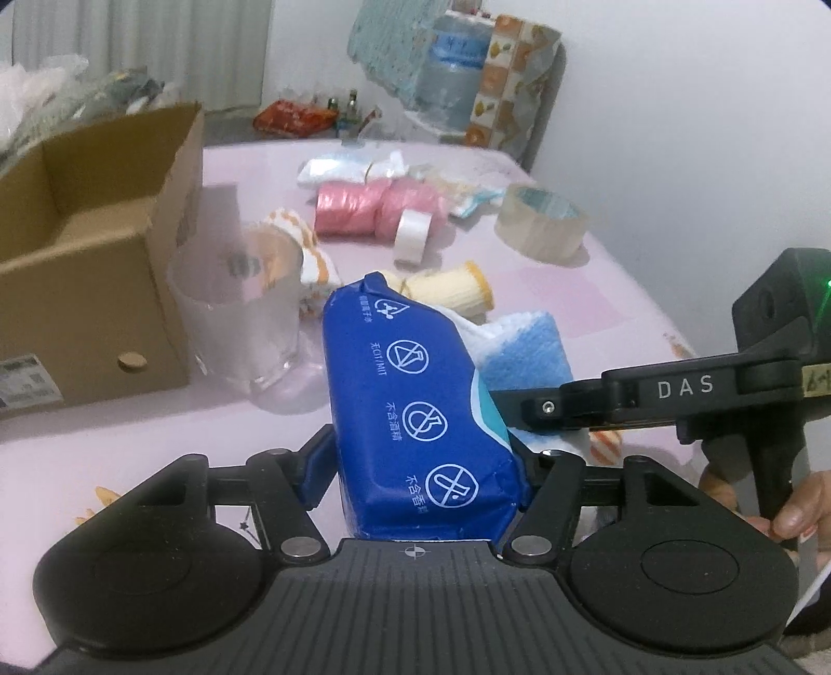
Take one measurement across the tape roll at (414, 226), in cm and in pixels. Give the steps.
Real size ≈ 4.5 cm
Edge pixels: (405, 262), (417, 211)
Apparent size = √((417 - 405)² + (262 - 211)²) = 52 px
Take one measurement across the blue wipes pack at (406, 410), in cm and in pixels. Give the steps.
Real size ≈ 5.0 cm
Edge pixels: (332, 419), (491, 400)
Apparent size = √((491 - 332)² + (419 - 400)²) = 160 px
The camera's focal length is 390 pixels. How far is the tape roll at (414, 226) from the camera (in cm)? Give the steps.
Distance = focal length · real size / apparent size = 390 · 4.5 / 52 = 33.8 cm
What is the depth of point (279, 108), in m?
1.777
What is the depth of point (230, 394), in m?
0.217
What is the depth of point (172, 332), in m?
0.186
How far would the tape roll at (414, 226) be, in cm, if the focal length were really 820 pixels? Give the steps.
Distance = focal length · real size / apparent size = 820 · 4.5 / 52 = 71.0 cm
